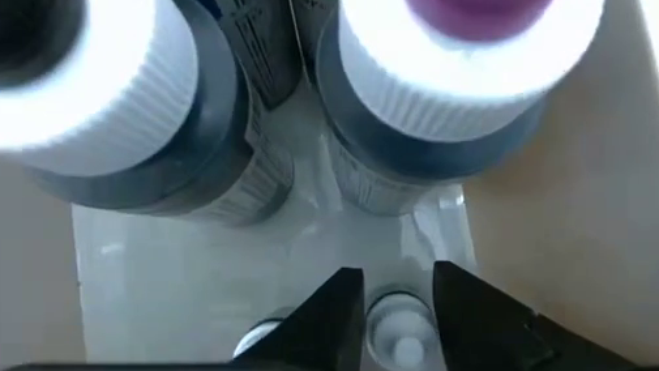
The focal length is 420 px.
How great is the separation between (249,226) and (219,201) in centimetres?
5.4

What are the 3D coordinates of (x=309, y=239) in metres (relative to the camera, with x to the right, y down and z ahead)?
(-0.006, 0.017, 0.134)

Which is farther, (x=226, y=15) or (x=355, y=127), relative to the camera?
(x=226, y=15)

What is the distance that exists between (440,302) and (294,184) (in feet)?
0.200

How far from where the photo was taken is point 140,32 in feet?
0.151

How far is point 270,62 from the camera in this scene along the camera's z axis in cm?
11.6

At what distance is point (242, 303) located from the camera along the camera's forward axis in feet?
0.432

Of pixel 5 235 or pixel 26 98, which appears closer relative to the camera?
pixel 26 98

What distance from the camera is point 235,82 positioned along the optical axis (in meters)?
0.063

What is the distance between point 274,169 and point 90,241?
7.2cm

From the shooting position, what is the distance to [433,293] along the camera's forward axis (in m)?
0.104

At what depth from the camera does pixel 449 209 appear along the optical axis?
133 mm

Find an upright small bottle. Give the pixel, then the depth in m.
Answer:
(398, 333), 0.099 m

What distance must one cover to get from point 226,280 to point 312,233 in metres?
0.031

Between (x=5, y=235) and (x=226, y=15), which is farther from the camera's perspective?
(x=5, y=235)

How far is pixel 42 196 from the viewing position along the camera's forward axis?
0.463 ft

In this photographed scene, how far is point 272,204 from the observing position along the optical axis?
0.122 meters

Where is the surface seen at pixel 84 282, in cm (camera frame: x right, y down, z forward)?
(-7.6, 3.0, 13.4)
